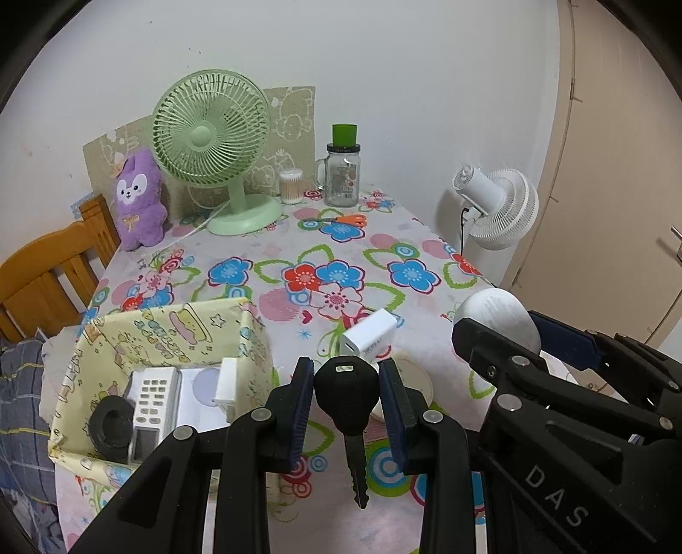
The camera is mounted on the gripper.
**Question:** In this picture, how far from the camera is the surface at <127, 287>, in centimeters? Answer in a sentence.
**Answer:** The distance from the camera to the surface at <127, 287> is 35.7 centimeters.

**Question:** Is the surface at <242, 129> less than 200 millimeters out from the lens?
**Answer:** no

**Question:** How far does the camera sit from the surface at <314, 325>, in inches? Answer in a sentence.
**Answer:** From the lens, the surface at <314, 325> is about 12.3 inches away.

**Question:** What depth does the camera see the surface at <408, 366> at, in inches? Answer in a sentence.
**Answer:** From the lens, the surface at <408, 366> is about 10.3 inches away.

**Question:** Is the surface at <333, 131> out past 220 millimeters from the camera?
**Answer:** yes

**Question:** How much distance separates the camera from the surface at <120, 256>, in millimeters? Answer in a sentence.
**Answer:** Along the camera's viewing axis, the surface at <120, 256> is 429 millimeters out.

